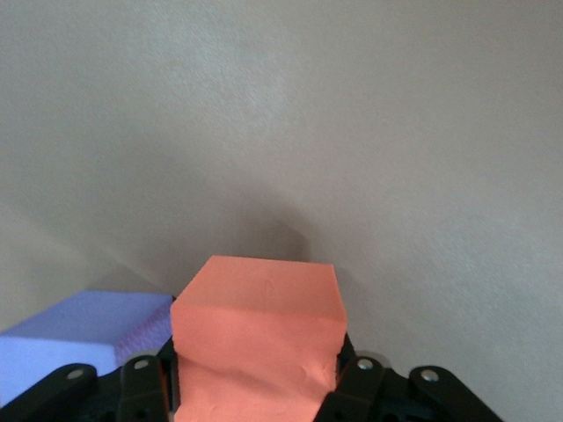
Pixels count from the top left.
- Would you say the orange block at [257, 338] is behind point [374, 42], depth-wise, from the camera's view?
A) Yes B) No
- B
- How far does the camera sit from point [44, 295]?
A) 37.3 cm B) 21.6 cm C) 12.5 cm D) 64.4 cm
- B
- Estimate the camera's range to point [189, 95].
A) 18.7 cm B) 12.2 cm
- A
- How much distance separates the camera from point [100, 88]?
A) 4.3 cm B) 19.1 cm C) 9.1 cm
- B
